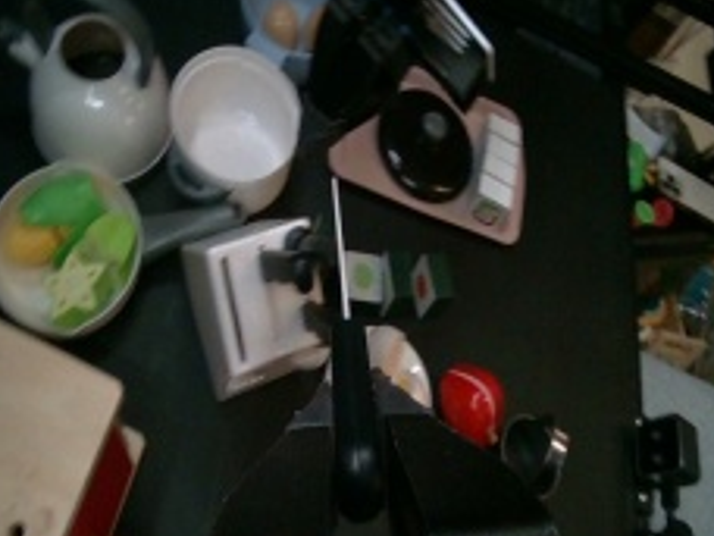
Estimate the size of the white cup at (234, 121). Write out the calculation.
True size: about 11.4 cm
Edge pixels: (201, 180), (268, 63)
Size in the image = sqrt((268 - 201)^2 + (180 - 63)^2) = 135 px
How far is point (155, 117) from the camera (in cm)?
42.8
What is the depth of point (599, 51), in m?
0.618
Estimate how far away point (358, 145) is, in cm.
50.4
